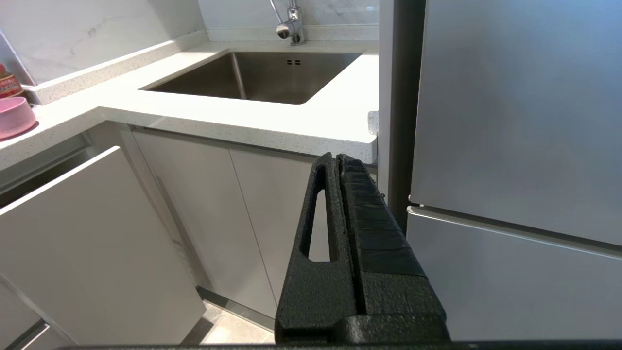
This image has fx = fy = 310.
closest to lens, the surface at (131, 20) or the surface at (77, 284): surface at (77, 284)
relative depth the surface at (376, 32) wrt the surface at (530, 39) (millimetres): 666
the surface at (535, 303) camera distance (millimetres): 406
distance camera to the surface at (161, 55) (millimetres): 1029
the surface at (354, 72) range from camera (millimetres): 756
